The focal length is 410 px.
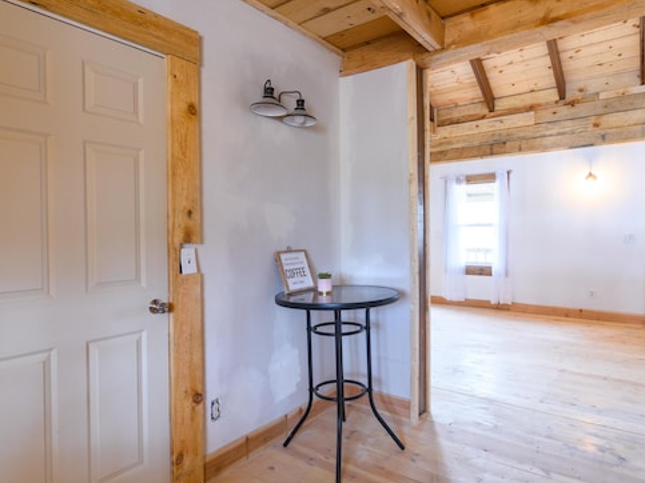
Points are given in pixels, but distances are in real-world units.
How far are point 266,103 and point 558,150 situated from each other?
491 centimetres

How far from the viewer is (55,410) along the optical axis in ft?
4.88

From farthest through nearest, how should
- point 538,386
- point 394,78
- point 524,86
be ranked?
1. point 524,86
2. point 538,386
3. point 394,78

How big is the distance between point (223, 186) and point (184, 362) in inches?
34.5

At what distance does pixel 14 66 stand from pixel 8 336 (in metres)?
0.92

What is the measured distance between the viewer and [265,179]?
2321 mm

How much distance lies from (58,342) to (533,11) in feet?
9.03

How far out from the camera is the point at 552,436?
2.38 metres

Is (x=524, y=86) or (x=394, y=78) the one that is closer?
(x=394, y=78)

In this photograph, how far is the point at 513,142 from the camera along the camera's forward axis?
19.1 ft

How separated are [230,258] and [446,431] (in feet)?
5.51

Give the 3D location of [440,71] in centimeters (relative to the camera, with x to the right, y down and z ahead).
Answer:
(157, -227, 540)

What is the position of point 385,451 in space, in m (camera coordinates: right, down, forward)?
(0.35, 1.17, 2.25)

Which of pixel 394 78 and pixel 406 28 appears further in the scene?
pixel 394 78

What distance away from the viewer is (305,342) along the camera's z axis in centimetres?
262

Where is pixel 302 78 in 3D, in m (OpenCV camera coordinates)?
(-0.13, -1.04, 2.58)

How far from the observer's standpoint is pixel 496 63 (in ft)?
16.8

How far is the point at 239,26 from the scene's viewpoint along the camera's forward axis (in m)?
2.18

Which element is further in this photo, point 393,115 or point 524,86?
point 524,86

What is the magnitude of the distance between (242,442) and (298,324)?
0.73m

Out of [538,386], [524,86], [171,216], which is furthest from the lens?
[524,86]

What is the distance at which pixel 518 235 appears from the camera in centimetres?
595

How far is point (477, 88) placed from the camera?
5716mm
